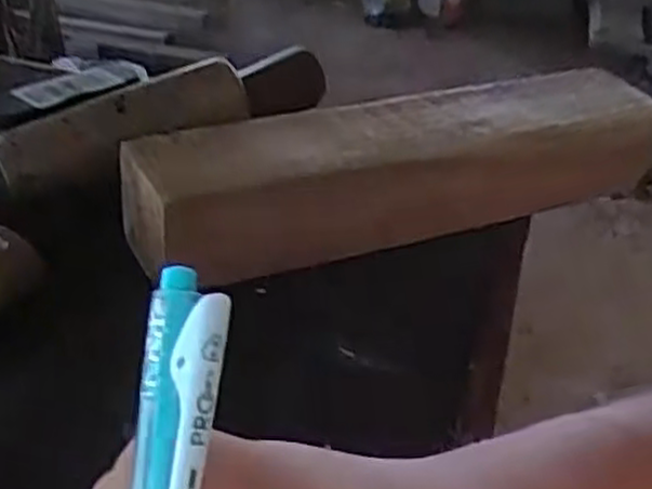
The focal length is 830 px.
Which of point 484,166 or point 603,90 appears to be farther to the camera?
point 603,90

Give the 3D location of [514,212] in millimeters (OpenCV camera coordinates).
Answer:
(85, -14, 378)

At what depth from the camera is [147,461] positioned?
131 millimetres

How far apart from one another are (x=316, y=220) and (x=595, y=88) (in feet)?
0.541

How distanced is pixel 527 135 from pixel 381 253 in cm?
8.0

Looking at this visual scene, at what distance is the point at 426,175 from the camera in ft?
1.094

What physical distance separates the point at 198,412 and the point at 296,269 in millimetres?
200

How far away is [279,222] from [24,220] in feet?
0.308

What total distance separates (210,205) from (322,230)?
0.052 metres

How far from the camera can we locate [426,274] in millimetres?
370

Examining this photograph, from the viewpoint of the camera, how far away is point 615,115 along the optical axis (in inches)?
14.86

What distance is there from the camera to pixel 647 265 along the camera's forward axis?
1.759 metres

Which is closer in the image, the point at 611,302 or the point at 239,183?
the point at 239,183

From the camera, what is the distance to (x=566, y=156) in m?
0.375

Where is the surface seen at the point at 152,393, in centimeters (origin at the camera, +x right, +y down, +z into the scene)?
(-2.8, 2.4, 13.3)

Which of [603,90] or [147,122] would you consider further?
[603,90]

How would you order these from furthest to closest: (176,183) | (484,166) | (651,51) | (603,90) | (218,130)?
(651,51) > (603,90) > (484,166) > (218,130) > (176,183)

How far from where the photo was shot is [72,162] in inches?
12.28

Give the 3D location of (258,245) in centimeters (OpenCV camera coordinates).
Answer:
(-2.5, 0.0, 31.4)

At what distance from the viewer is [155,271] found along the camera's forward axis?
0.309 metres

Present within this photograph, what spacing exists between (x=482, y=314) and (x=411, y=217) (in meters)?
0.081

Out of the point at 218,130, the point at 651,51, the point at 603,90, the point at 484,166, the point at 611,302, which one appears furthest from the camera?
the point at 651,51

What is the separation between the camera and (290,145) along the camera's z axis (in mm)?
322
